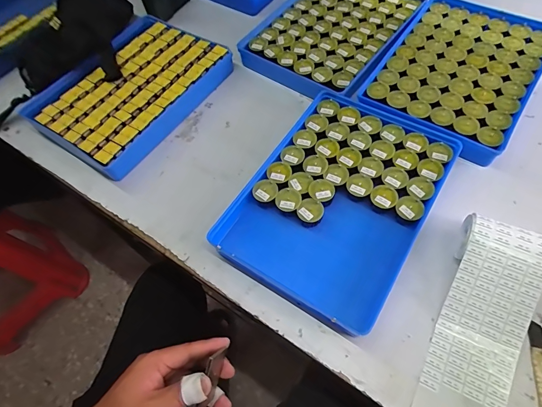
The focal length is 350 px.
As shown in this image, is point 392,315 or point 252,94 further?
point 252,94

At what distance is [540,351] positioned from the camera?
38.5cm

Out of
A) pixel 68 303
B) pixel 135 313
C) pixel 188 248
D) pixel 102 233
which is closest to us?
pixel 188 248

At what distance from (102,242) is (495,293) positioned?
5.269ft

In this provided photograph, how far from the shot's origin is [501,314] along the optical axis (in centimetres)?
39.2

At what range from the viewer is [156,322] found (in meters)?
0.670

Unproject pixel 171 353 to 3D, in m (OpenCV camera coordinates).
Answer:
(-0.107, 0.161, 0.368)

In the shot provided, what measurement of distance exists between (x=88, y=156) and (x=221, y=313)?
0.748 meters

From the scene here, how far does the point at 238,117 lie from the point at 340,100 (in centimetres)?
17.7

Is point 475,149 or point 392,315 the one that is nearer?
point 392,315

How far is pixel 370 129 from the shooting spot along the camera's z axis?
0.531m

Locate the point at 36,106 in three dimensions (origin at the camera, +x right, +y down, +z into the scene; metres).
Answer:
(-0.420, -0.174, 0.625)

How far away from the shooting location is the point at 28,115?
630 millimetres

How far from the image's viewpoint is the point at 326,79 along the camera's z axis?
0.597 meters

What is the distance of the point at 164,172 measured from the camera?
0.554 metres

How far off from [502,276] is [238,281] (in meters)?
0.316

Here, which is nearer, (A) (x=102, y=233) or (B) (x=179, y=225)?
(B) (x=179, y=225)

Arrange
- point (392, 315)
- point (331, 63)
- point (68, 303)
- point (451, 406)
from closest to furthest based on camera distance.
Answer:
point (451, 406) < point (392, 315) < point (331, 63) < point (68, 303)

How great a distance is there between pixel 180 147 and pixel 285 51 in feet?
0.862

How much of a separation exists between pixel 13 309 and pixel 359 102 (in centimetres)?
129.2

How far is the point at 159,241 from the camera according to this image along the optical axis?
0.496 metres

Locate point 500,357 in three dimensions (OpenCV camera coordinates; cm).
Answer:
(25.6, 17.1, 38.1)

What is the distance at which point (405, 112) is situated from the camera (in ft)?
1.795
